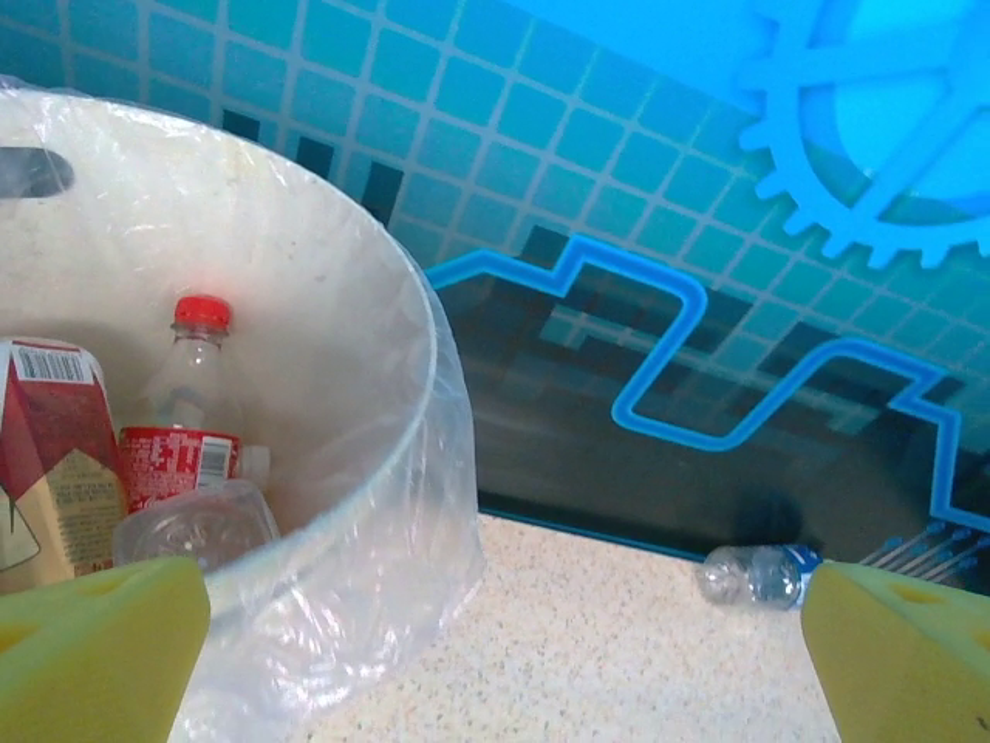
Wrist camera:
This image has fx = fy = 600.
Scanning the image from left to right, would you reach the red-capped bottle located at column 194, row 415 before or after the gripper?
before
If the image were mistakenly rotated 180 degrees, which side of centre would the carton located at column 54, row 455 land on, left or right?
right
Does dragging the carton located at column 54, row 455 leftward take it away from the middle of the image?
yes
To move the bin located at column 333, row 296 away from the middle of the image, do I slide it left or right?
left
